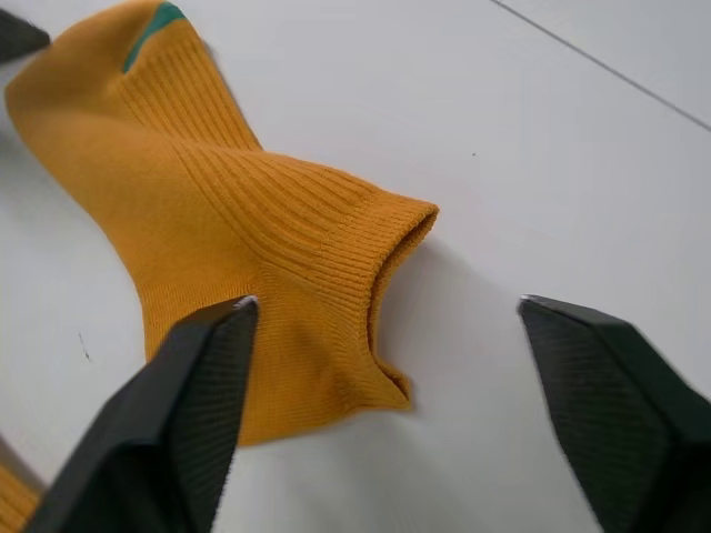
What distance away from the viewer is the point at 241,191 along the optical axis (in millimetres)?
127

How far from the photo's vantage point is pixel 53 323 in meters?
0.139

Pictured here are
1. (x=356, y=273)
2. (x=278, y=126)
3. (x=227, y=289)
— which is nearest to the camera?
(x=356, y=273)

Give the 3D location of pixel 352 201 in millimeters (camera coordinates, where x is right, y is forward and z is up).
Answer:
(-1, 119, 18)

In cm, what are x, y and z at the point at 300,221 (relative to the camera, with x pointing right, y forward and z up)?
(-1.5, 12.0, 1.2)

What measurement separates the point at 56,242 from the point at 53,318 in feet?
0.096

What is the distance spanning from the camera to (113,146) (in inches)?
5.95

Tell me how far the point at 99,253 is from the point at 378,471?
0.117 meters

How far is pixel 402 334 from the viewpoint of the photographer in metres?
0.129

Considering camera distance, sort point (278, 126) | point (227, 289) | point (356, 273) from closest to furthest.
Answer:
1. point (356, 273)
2. point (227, 289)
3. point (278, 126)

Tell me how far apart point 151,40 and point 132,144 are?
0.194ft

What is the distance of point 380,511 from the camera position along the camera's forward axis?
0.364 ft

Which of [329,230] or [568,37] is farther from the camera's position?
[568,37]

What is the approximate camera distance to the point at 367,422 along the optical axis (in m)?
0.120

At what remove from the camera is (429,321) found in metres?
0.131

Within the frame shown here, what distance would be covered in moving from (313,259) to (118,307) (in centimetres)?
7.2

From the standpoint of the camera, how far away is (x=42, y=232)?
155 mm

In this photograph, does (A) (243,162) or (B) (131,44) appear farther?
(B) (131,44)

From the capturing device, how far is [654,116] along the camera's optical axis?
167 mm

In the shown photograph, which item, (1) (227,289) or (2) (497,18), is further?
(2) (497,18)

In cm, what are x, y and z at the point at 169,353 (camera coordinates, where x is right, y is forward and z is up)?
(-2.9, 6.9, -1.4)

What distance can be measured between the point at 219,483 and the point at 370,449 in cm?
5.3

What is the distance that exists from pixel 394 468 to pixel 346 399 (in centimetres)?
2.2
